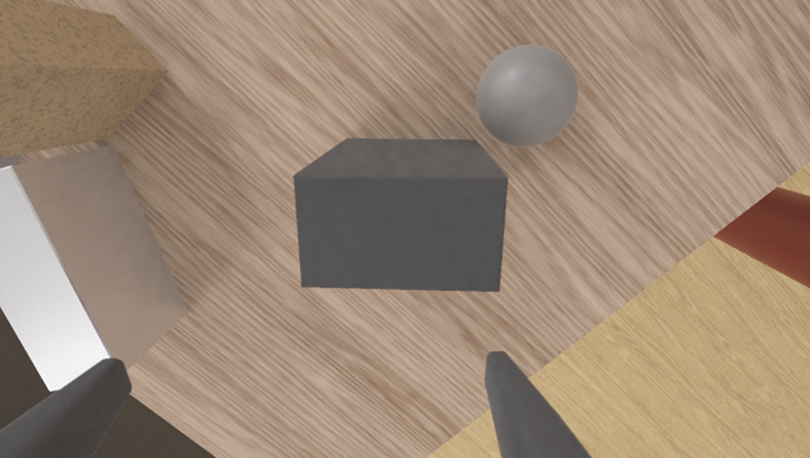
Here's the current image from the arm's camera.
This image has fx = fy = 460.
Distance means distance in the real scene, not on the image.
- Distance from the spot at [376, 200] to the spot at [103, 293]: 18.7 centimeters
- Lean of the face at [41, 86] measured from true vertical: 0 deg
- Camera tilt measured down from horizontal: 72 deg
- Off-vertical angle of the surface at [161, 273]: 0 deg
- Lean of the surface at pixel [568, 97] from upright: 48 deg
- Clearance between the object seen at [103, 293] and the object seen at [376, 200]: 13.5 centimeters
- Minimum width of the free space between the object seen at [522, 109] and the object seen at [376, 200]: 0.8 centimeters
